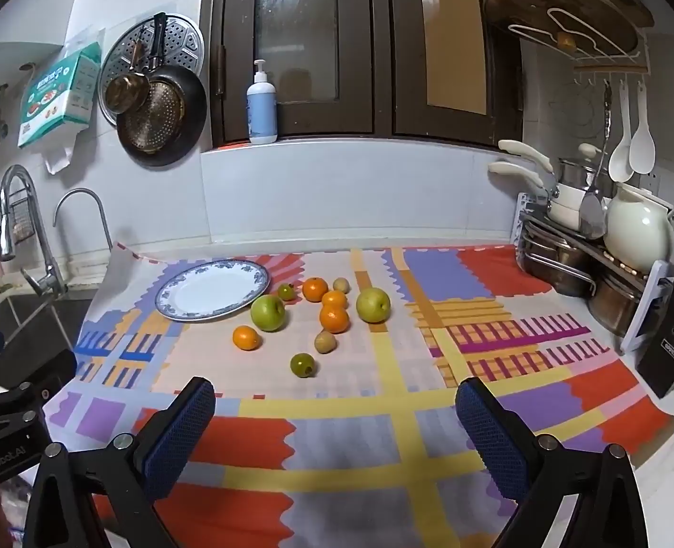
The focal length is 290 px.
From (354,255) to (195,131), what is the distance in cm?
42.3

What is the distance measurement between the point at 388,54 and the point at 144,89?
51.5 centimetres

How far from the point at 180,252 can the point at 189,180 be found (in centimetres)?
16.7

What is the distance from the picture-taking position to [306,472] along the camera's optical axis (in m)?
0.21

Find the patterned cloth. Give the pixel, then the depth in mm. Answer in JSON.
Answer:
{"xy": [379, 439], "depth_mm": 239}

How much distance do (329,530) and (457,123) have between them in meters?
0.75

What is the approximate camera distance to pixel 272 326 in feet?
1.25

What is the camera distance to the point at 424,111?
22.48 inches

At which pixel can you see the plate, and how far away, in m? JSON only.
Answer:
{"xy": [189, 305], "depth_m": 0.456}

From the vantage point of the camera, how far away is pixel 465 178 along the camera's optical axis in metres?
0.58

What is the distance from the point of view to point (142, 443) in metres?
0.06

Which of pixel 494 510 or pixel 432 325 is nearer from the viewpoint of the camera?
pixel 494 510

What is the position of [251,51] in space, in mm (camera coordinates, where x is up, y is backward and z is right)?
(497, -491, -186)

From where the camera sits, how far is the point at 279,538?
14.8cm

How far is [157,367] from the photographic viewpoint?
318 millimetres

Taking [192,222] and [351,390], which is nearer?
[351,390]

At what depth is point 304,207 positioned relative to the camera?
596 millimetres

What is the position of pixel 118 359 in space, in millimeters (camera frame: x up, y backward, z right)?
(-118, -324, -316)

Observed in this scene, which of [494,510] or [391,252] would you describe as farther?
[391,252]
